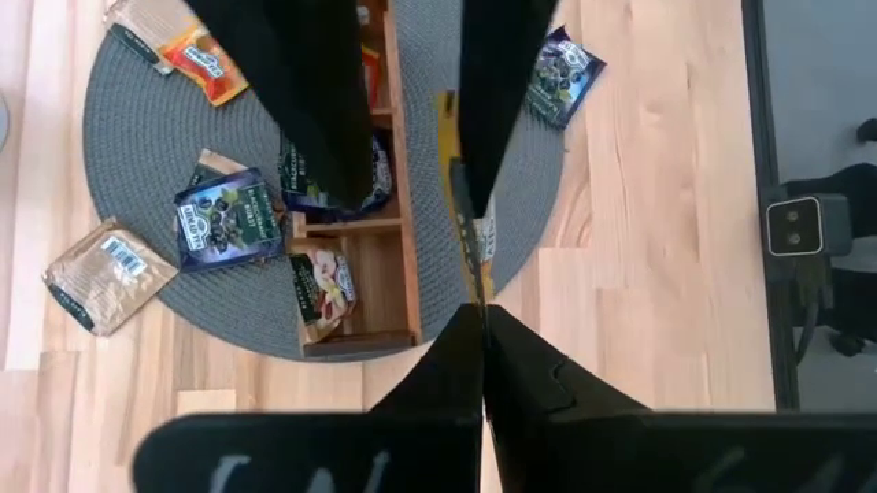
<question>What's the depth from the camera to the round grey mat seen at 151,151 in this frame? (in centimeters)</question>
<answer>33.5</answer>
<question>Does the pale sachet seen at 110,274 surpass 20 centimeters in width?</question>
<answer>No.</answer>
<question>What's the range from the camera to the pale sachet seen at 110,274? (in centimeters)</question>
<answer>31.7</answer>
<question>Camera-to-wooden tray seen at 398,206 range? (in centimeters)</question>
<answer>33.0</answer>
